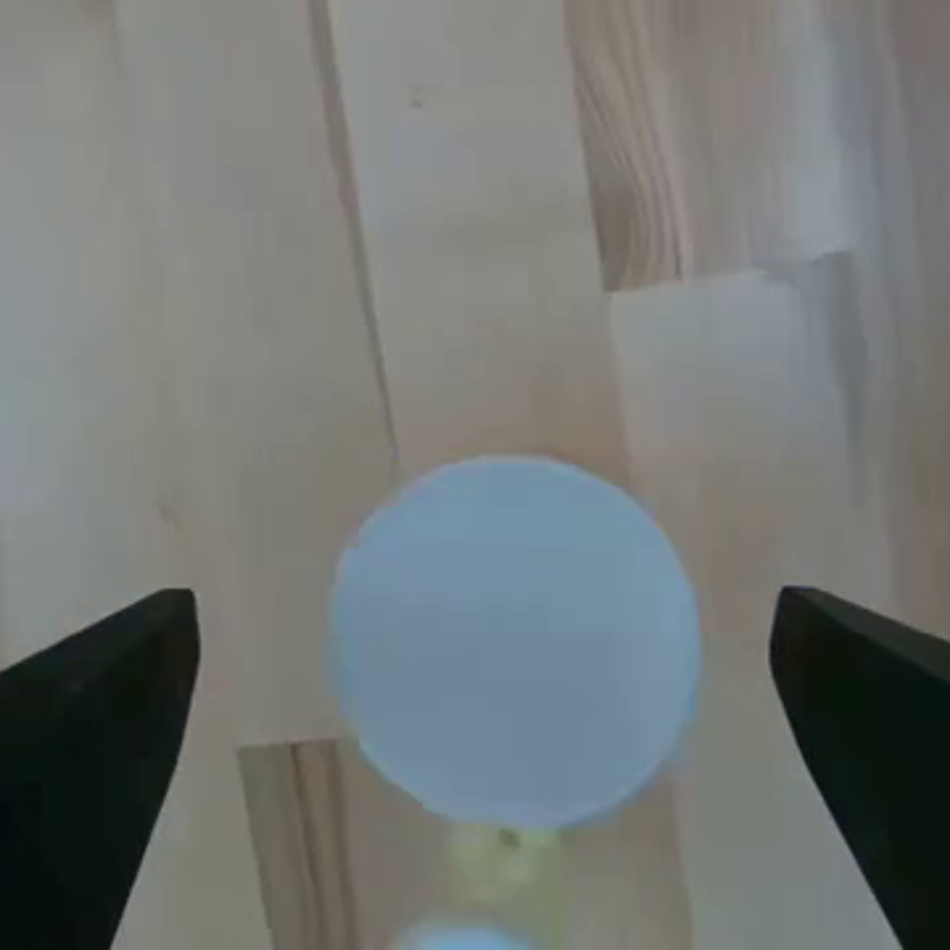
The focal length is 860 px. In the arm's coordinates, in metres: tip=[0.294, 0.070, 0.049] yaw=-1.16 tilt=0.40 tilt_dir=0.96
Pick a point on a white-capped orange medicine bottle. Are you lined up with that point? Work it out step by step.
White-capped orange medicine bottle: pixel (513, 642)
Going straight down, the gripper lands at: (493, 625)
Error right in the image: about 0.003 m
Error up in the image: about -0.001 m
Image right, in the arm's axes = (cos(yaw), sin(yaw)) = (cos(-1.16), sin(-1.16)) = (0.399, -0.917)
Image up, in the arm's axes = (-sin(yaw), cos(yaw)) = (0.917, 0.399)
Move = error right * image right + error up * image up = 0.003 * (0.399, -0.917) + (-0.001) * (0.917, 0.399) = (0.000, -0.003) m
Goal = tip + move = (0.294, 0.070) + (0.000, -0.003) = (0.294, 0.067) m
Length of the move = sqrt(0.000^2 + (-0.003)^2) = 0.003 m
Lined up (within 0.02 m)? 0.003 < 0.02, so yes
